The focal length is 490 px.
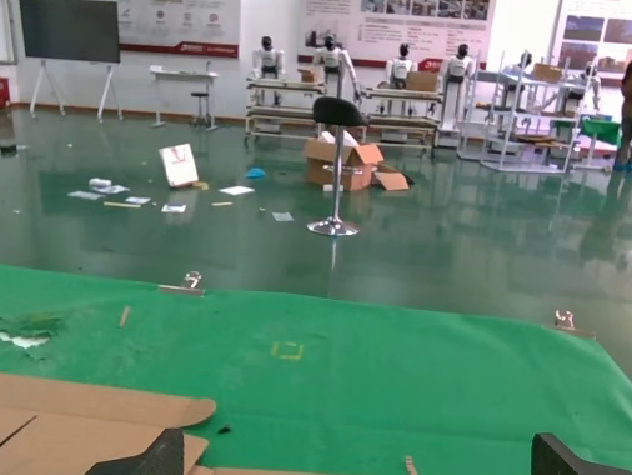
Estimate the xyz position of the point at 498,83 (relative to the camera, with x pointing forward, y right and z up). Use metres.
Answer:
(4.772, 1.812, 1.529)

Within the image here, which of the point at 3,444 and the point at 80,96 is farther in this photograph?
the point at 80,96

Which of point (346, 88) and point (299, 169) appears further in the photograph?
point (346, 88)

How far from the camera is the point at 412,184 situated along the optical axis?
429.5 centimetres

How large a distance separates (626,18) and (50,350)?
5.399 m

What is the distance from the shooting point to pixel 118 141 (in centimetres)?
496.4

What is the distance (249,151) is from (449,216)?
2.210m

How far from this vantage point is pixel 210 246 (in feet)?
9.404

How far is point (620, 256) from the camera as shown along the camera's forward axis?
2.952m

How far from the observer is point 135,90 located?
552.8cm

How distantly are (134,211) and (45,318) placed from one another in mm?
2811

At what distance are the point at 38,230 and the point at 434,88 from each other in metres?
3.844

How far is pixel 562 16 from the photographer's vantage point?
447.7 cm

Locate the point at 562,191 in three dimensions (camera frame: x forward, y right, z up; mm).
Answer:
(4234, 2173, 402)

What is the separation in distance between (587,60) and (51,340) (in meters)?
5.239

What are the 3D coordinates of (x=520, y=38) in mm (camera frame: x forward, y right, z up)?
(4702, 2001, 1954)

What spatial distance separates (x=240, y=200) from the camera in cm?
369.1

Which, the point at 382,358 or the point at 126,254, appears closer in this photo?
the point at 382,358

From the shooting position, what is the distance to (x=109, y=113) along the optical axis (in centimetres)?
581.6

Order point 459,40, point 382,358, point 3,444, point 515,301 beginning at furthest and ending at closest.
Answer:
point 459,40
point 515,301
point 382,358
point 3,444

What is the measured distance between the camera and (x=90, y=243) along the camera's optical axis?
111.59 inches

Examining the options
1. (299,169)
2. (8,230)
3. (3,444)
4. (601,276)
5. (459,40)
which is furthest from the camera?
(459,40)

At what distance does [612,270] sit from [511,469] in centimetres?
275.4
